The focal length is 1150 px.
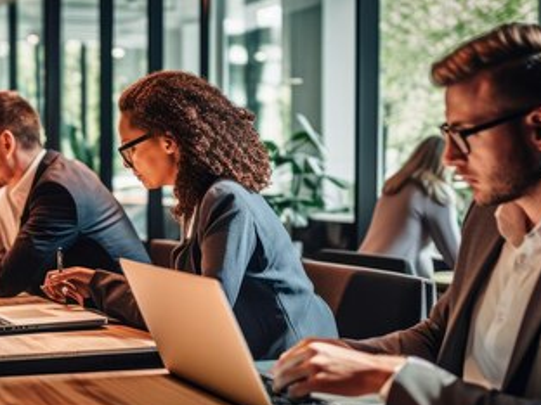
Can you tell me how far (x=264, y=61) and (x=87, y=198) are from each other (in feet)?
12.5

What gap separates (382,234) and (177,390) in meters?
3.09

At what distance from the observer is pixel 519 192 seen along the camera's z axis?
6.23 feet

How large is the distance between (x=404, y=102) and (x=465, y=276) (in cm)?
366

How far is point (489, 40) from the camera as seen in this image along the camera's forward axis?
6.24ft

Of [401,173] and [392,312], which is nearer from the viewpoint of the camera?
[392,312]

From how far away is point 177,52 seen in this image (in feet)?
25.7

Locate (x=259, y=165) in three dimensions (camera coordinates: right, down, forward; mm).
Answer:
(-30, -97, 3002)

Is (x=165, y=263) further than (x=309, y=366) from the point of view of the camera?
Yes

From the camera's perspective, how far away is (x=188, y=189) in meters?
2.91

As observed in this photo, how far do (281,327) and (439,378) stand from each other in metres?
0.97

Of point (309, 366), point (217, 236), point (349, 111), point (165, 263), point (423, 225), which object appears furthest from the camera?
point (349, 111)

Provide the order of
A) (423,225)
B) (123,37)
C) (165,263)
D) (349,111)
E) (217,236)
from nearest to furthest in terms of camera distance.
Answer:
(217,236), (165,263), (423,225), (349,111), (123,37)

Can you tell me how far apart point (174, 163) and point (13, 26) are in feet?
32.3

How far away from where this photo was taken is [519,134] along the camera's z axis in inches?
73.9

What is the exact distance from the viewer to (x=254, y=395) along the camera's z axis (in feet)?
6.00

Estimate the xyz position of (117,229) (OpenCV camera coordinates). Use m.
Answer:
(-0.51, 0.09, 3.78)

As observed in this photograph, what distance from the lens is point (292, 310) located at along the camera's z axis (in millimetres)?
2687

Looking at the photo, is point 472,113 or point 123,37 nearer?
point 472,113

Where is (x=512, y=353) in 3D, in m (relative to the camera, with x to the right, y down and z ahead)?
(0.38, 0.24, 1.85)

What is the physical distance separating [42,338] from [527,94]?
1338 mm

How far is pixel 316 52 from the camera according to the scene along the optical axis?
23.2 feet

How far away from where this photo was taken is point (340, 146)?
6.59 metres
